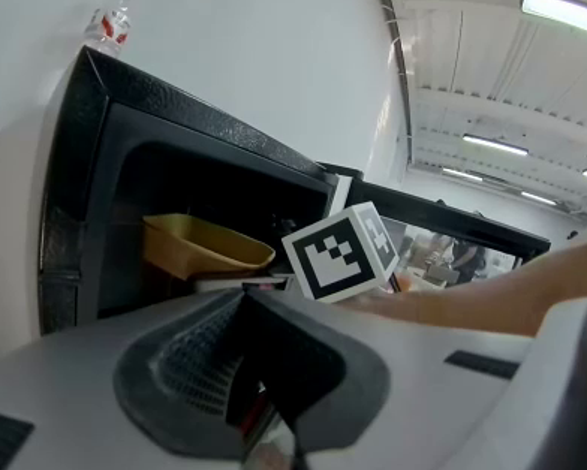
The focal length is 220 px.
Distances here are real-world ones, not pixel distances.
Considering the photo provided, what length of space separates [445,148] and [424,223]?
542.1 centimetres

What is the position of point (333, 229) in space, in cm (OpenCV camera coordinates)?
(3.2, -0.4, 18.6)

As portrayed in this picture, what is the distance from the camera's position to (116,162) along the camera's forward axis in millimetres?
84

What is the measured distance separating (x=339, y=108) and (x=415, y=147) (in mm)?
4356

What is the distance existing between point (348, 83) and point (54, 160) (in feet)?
4.80

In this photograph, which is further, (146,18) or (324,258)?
(146,18)

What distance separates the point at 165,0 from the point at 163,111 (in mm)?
467

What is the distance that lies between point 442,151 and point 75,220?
5932 millimetres

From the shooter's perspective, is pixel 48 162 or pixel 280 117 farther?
pixel 280 117

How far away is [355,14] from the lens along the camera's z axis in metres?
0.98

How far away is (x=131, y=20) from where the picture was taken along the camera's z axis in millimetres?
222

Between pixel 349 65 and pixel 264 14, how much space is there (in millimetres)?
828

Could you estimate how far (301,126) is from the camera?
88.5 cm

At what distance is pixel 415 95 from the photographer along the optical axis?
9.654 feet

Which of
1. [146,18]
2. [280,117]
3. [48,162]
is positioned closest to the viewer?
[48,162]

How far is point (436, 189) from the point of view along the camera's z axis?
5046mm

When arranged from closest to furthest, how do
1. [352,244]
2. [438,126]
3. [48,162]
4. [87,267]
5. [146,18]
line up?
[48,162] < [87,267] < [352,244] < [146,18] < [438,126]

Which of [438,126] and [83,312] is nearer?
[83,312]

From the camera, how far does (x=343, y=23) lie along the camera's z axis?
0.89 metres

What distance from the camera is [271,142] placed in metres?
0.19

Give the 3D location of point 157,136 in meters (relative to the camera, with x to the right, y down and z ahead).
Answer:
(-0.072, -0.051, 0.099)

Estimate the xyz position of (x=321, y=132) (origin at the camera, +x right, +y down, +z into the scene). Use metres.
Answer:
(0.154, -0.501, 1.061)

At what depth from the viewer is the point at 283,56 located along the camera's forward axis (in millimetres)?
623
